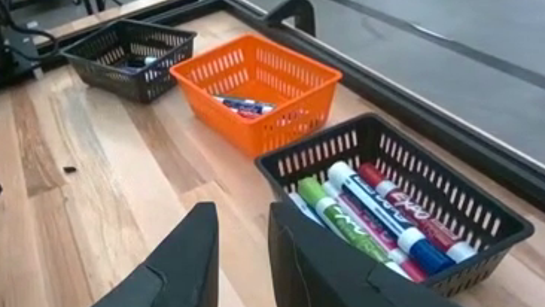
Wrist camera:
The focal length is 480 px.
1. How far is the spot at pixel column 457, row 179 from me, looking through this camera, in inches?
Maybe 13.8 inches.
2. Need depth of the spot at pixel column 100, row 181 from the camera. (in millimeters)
Somewhere near 461 millimeters.
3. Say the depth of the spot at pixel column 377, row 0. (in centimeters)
288.5 centimeters.
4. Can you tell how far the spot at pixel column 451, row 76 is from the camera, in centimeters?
About 217.1 centimeters.
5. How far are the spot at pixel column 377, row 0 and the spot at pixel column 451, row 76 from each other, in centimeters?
~91.8 centimeters
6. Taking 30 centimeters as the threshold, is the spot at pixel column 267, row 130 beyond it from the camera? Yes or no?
Yes.
